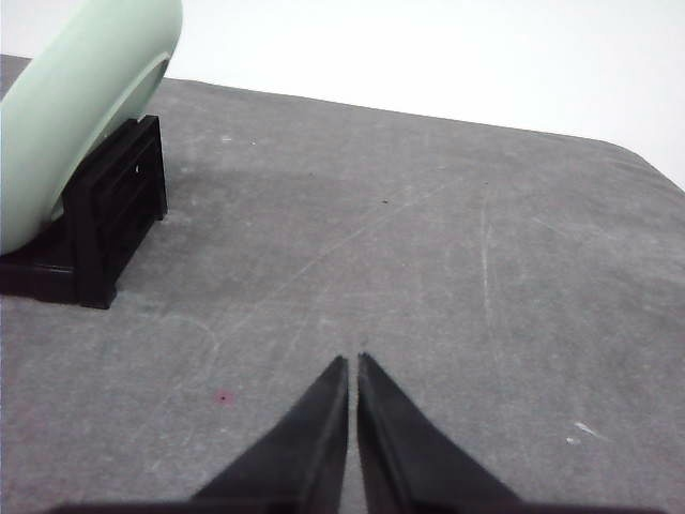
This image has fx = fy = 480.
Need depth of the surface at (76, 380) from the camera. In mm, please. 240 mm
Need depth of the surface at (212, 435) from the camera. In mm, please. 226 mm
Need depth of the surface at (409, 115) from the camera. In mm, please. 680 mm
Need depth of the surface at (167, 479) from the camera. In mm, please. 206 mm
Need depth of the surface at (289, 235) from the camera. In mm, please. 377 mm
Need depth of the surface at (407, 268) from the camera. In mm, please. 362 mm
